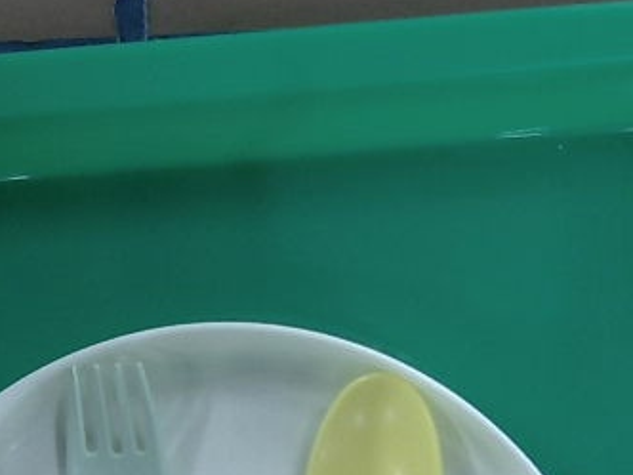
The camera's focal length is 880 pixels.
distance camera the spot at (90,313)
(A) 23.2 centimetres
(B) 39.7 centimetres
(A) 23.2 centimetres
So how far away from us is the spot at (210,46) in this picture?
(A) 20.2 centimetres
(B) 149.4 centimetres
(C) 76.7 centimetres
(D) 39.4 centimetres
(A) 20.2 centimetres
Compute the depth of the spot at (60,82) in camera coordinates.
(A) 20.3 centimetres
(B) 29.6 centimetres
(A) 20.3 centimetres
